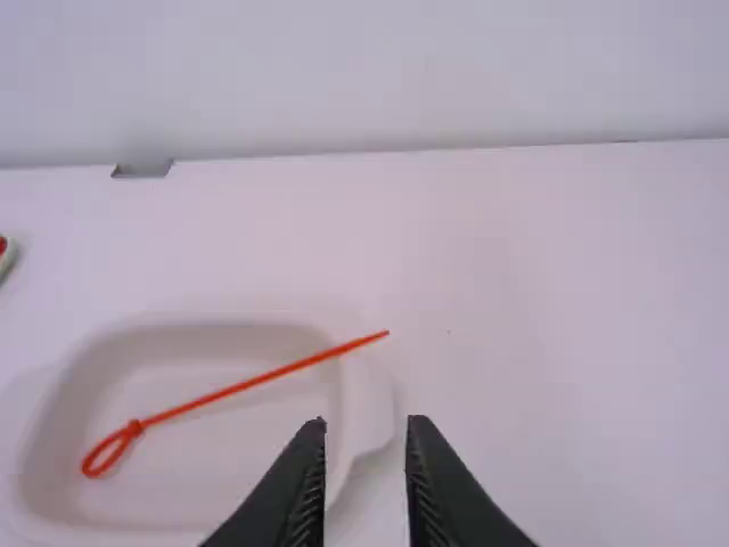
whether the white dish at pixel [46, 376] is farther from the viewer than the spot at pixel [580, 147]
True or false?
false
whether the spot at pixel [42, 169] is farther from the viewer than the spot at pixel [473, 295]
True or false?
true
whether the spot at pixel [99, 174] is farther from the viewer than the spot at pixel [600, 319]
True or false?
true
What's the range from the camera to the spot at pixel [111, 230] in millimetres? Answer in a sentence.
The distance between the camera and the spot at pixel [111, 230] comes out to 434 millimetres.
